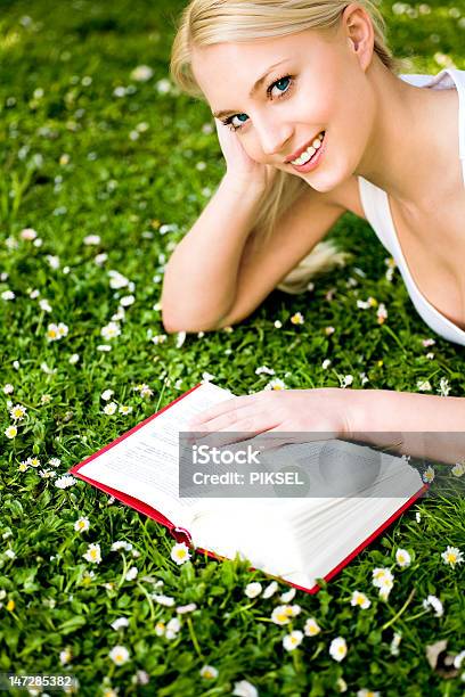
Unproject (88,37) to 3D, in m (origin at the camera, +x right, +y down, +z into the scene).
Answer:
(-0.95, -2.05, 5.74)

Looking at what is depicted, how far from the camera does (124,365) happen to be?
10.3 feet

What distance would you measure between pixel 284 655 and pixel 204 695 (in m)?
0.22

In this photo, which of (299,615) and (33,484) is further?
(33,484)

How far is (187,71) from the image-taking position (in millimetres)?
2621

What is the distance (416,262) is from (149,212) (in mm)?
1534

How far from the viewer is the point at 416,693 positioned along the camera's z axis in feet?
6.51

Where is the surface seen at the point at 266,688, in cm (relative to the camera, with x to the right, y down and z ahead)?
(8, 79, 201)

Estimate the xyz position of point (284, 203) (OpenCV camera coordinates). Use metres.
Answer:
(0.18, -0.51, 3.08)

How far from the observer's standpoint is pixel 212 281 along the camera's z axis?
3102mm

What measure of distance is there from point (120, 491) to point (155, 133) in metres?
2.77

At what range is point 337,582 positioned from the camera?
226 centimetres

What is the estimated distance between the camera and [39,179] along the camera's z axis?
441 cm

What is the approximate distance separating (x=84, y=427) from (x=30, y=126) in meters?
2.50

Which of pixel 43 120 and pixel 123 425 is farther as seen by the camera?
pixel 43 120

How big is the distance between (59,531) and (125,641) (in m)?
0.44

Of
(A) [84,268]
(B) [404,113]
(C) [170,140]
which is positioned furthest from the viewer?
(C) [170,140]

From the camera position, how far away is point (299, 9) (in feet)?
7.30

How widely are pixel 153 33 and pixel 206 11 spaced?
3.70m

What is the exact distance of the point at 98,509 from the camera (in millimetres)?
2531

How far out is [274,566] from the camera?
2.23m

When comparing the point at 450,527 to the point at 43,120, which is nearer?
the point at 450,527

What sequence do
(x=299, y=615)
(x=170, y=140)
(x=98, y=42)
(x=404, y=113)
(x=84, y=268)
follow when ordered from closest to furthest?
(x=299, y=615) < (x=404, y=113) < (x=84, y=268) < (x=170, y=140) < (x=98, y=42)
